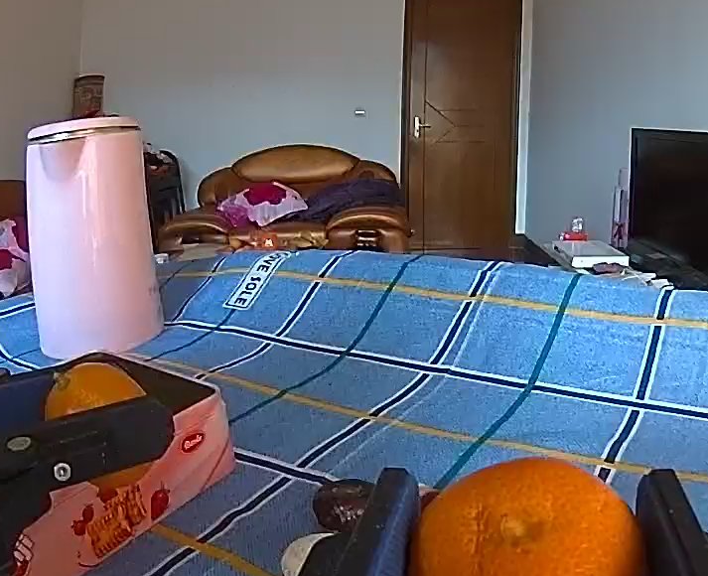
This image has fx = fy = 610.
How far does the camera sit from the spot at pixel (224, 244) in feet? 10.9 ft.
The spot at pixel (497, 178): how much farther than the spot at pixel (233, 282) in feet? 12.7 ft.
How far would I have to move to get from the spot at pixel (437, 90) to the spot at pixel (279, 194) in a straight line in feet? 4.9 ft.
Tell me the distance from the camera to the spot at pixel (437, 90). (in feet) 14.3 ft.
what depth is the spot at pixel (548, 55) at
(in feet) 12.3 ft.
